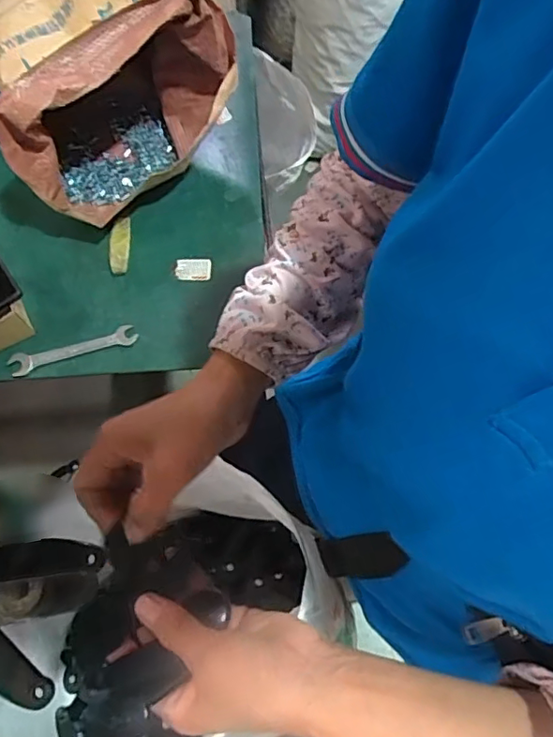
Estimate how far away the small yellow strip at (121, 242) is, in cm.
65.1
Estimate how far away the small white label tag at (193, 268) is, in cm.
65.2
